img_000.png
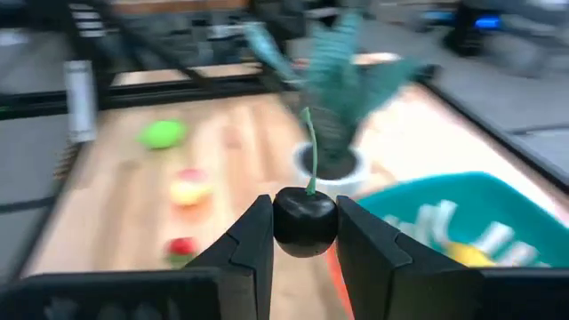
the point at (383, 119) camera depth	57.8 cm.
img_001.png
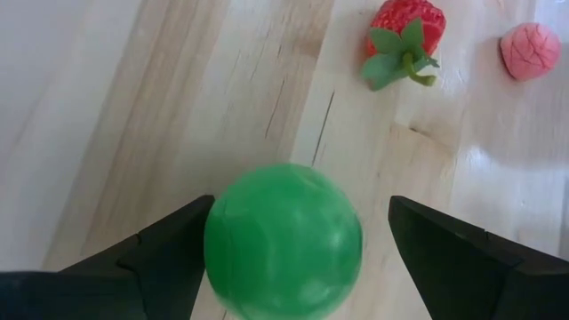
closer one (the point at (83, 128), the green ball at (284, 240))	The green ball at (284, 240).
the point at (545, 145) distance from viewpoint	17.4 cm.
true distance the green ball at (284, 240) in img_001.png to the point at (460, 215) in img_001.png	11.8 cm.
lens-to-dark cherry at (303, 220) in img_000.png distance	9.7 cm.
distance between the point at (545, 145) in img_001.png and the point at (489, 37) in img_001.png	7.4 cm.
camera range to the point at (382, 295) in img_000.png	6.4 cm.
